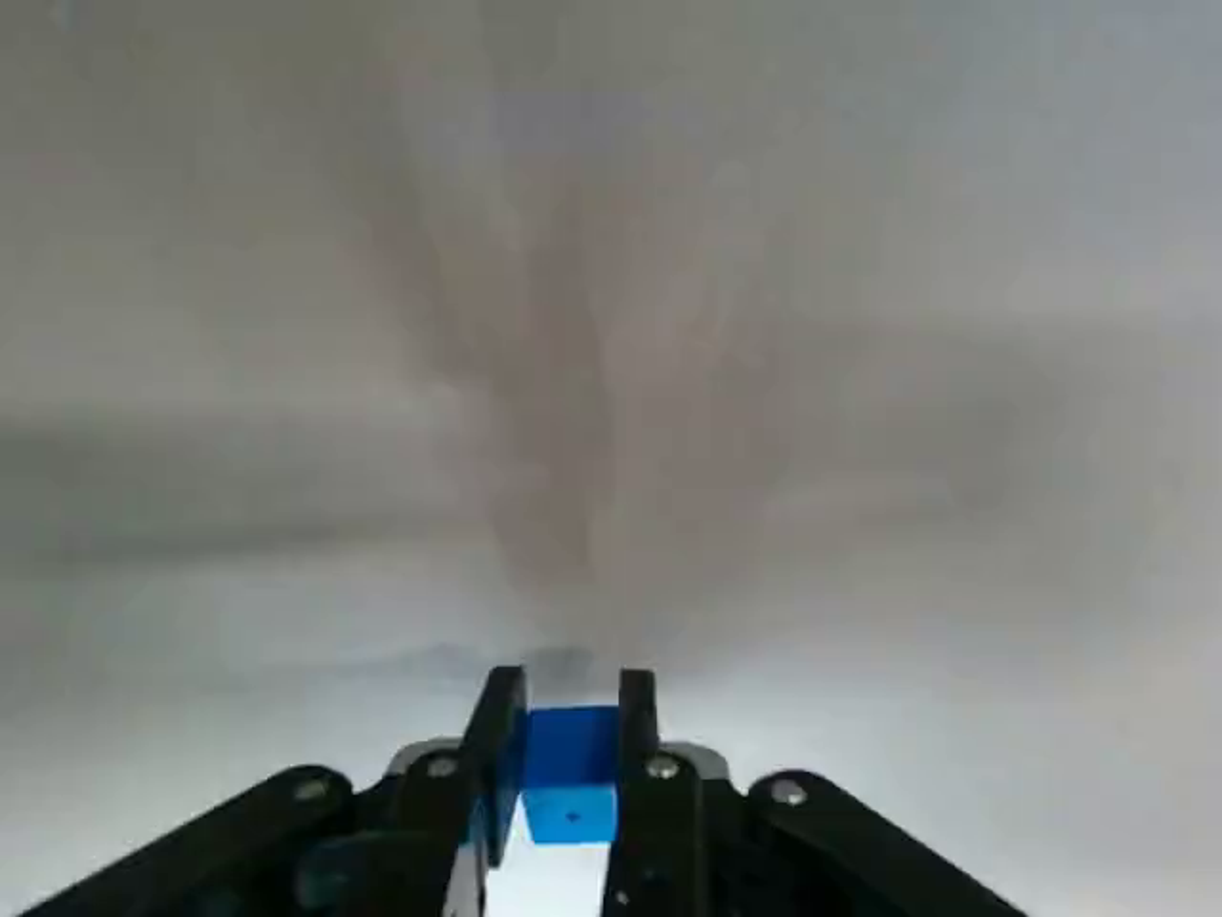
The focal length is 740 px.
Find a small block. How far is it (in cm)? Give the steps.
Location: (569, 767)
Opposite edges: (568, 707), (568, 843)
Size in the image = 843 - 707 = 136 px
Real size ≈ 2.7 cm
Distance from the camera = focal length * real size / size in the image = 740 * 2.7 / 136 = 14.7 cm
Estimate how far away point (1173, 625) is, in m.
0.167
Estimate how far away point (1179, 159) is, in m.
0.125
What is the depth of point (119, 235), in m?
0.133
